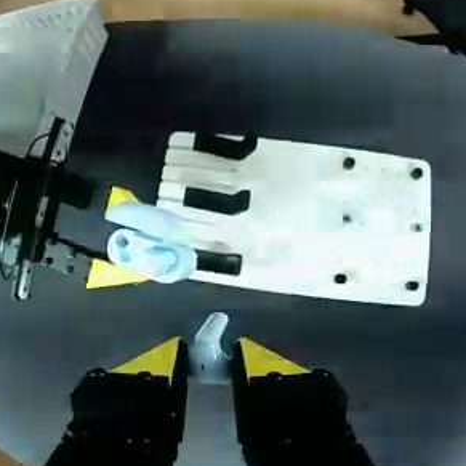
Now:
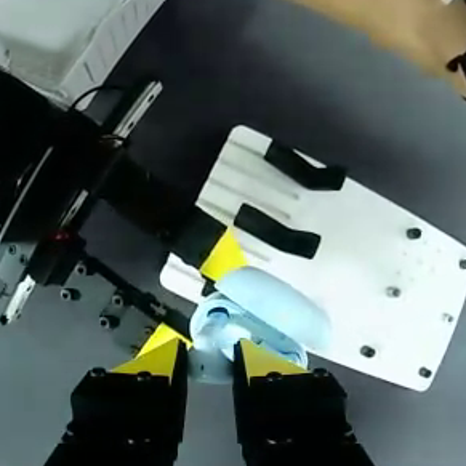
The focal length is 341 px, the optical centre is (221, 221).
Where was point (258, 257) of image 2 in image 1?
[207, 224]
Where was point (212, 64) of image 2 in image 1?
[144, 95]
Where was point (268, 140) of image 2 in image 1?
[192, 135]
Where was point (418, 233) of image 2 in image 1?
[352, 161]
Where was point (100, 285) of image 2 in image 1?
[62, 250]
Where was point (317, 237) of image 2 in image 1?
[247, 192]
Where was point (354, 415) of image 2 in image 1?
[353, 344]
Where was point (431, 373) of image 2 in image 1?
[420, 285]
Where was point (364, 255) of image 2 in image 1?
[306, 196]
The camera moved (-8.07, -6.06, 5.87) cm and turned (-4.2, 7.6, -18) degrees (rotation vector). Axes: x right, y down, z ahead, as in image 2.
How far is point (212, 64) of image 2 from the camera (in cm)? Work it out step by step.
Same point in image 1: (144, 95)
Lens distortion: too large to triangulate
Depth ≈ 31.7 cm
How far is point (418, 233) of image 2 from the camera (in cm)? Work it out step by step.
Same point in image 1: (352, 161)
Lens distortion: too large to triangulate
Depth ≈ 28.8 cm
